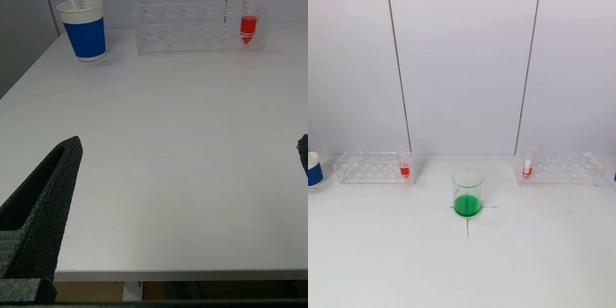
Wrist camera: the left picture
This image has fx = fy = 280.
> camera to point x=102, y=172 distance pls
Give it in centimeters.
Roughly 30.2 cm.
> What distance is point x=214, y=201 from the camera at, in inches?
Roughly 10.2 in.
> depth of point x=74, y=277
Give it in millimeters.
Roughly 229 mm.
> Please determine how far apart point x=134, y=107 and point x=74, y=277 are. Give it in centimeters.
Roughly 23.9 cm.
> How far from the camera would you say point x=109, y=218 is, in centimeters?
Roughly 25.8 cm.
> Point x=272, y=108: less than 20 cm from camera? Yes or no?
No.
